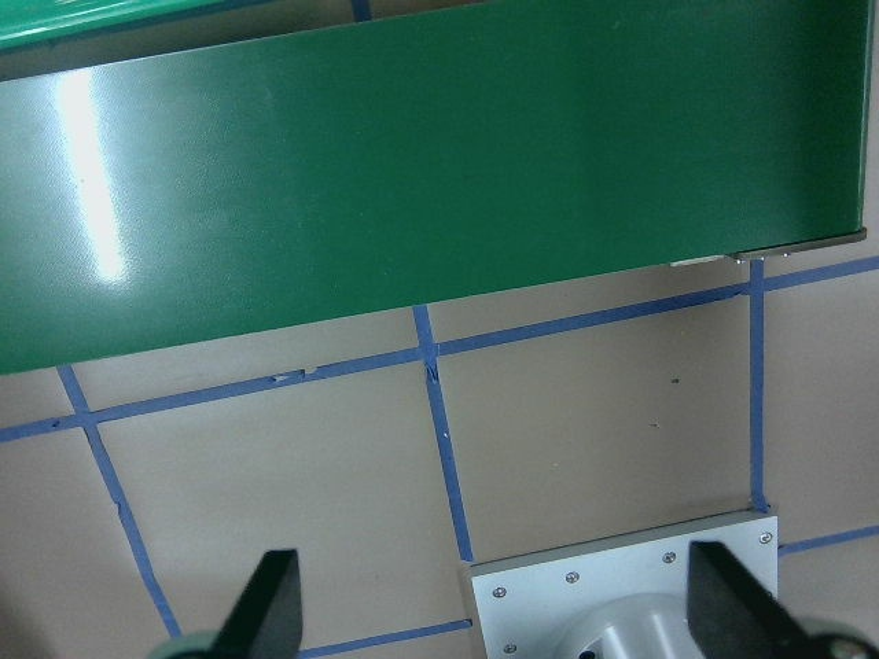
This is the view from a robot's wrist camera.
[request] Along the viewing direction, how far away is the white base plate located at (x=621, y=566) (centimetres)? Tell me briefly.
[reply] It's 51.4 cm away.
[request] how far left-right is the white base plate located at (x=621, y=566) relative to the hand
Report lengths in centimetres. Tell me briefly.
[reply] My estimate is 13.1 cm right.
